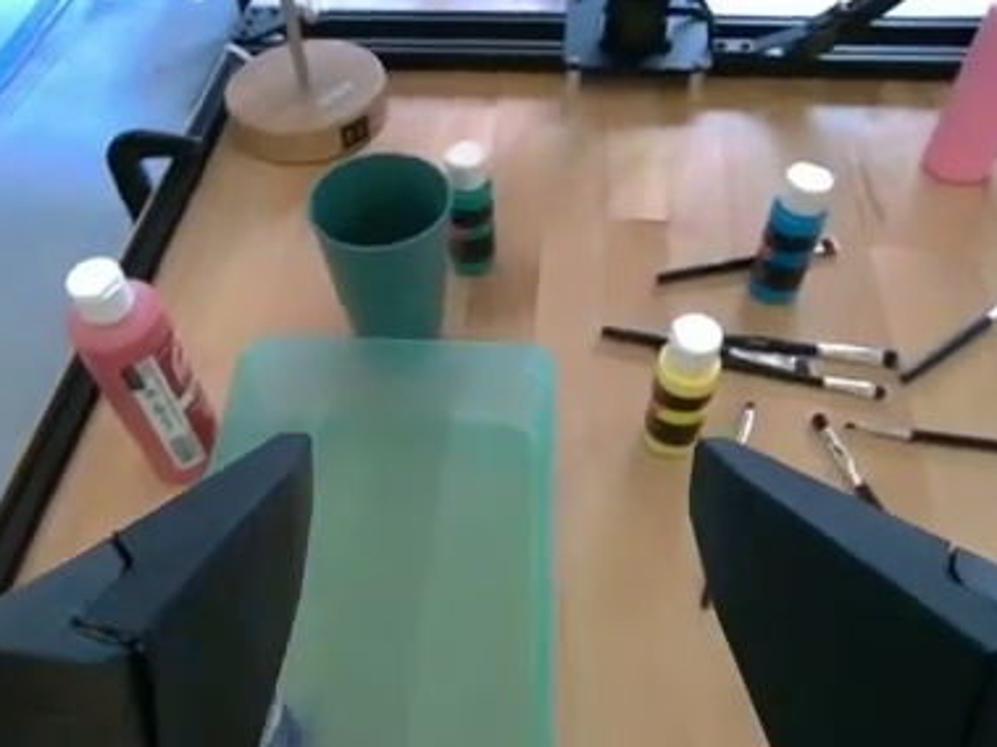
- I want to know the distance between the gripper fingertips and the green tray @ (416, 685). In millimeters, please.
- 371 millimeters
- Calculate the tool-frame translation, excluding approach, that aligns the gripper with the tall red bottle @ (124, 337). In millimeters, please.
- left 161 millimeters, down 98 millimeters
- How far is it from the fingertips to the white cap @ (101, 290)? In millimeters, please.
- 351 millimeters
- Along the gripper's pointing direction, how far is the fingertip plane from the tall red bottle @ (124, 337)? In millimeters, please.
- 305 millimeters
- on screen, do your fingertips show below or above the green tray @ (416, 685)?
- above
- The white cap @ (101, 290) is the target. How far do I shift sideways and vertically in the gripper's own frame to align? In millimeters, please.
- left 168 millimeters, down 71 millimeters
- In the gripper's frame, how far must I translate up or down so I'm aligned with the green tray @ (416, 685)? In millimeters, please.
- down 271 millimeters
